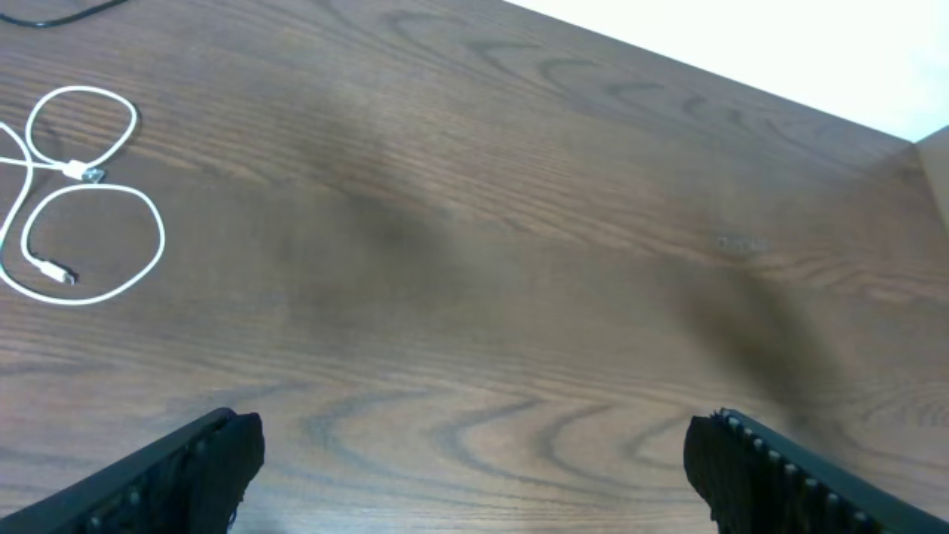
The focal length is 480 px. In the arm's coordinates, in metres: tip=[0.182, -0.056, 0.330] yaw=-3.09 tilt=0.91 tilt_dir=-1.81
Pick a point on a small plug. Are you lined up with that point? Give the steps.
Small plug: at (51, 269)
Where the gripper would land if it went straight down: (329, 461)
Error right in the picture ≈ -0.224 m
Error up in the picture ≈ 0.134 m
Picture right, in the arm's axes = (cos(yaw), sin(yaw)) = (cos(-3.09), sin(-3.09)) = (-0.999, -0.052)
Picture up, in the arm's axes = (-sin(yaw), cos(yaw)) = (0.052, -0.999)
Move = error right * picture right + error up * picture up = -0.224 * (-0.999, -0.052) + 0.134 * (0.052, -0.999) = (0.231, -0.122) m
Goal = tip + move = (0.182, -0.056) + (0.231, -0.122) = (0.413, -0.178) m
Distance to move = sqrt(0.231^2 + (-0.122)^2) = 0.261 m
Lined up (within 0.02 m)? 0.261 >= 0.02, so no
